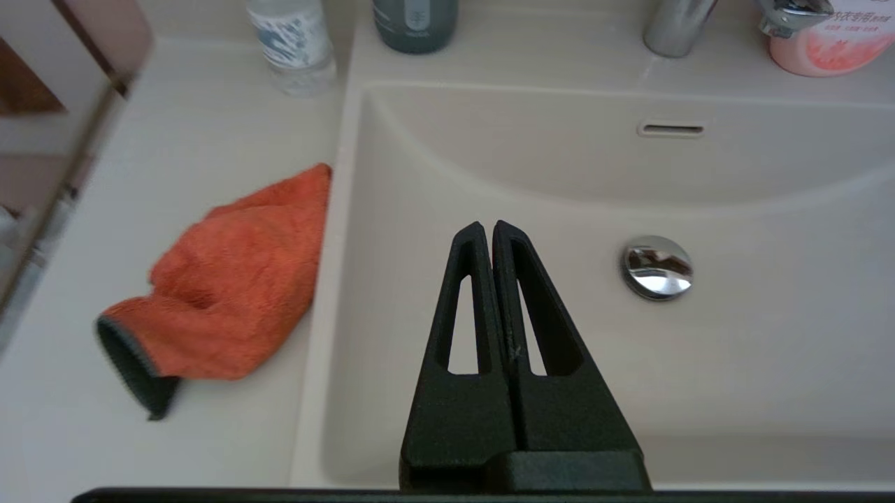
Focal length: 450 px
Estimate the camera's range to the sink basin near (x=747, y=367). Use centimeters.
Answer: about 39.2 cm
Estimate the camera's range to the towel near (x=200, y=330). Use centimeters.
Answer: about 28.2 cm
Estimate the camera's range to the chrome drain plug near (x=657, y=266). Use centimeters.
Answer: about 43.6 cm
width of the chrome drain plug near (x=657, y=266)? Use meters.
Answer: about 0.070 m
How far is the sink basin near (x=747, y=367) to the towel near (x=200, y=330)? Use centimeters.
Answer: about 43.5 cm
